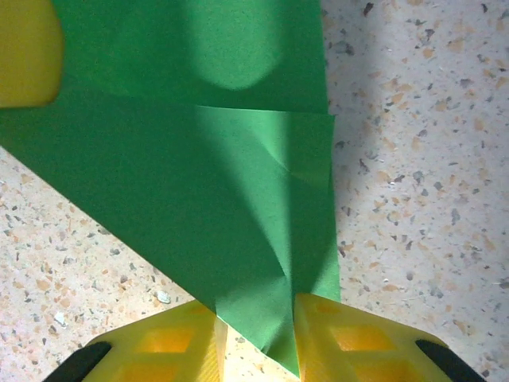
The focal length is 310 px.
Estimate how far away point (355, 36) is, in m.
0.087
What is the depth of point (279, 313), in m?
0.094
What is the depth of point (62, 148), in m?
0.096
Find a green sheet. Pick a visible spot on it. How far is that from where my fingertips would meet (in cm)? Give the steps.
Where the fingertips would meet: pixel (260, 309), depth ≈ 9.3 cm
Green sheet: pixel (154, 138), depth ≈ 9.5 cm
Forward = object depth - fingertip depth = 9.5 - 9.3 = 0.2 cm
Right of the fingertips ≈ -3.2 cm
Down from the fingertips ≈ -5.1 cm
Straight-line distance = sqrt(forward^2 + right^2 + down^2) = sqrt(0.2^2 + (-3.2)^2 + (-5.1)^2) = 6.0 cm
